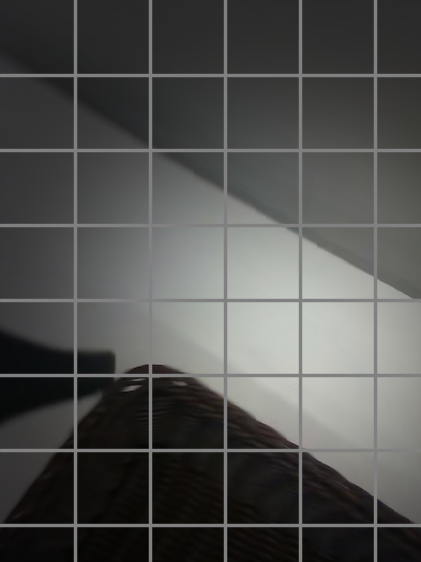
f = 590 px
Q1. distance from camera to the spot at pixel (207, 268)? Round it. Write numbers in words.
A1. twenty-three inches

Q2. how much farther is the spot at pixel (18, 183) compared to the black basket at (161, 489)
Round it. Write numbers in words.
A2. seven inches

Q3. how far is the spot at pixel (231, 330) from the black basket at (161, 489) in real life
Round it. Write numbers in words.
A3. seven inches

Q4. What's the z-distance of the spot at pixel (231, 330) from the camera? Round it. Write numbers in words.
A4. twenty-two inches

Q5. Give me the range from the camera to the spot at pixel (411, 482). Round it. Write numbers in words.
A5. twenty inches

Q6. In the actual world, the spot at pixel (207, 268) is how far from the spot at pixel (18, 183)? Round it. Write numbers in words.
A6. eight inches

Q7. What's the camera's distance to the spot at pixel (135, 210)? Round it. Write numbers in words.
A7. twenty-four inches

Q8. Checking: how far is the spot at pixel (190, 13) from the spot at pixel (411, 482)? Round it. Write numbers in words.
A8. nineteen inches

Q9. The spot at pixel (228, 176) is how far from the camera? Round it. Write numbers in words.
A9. twenty-eight inches

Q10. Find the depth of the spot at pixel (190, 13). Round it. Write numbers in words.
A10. twenty-three inches

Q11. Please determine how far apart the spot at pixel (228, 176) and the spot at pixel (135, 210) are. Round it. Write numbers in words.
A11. six inches

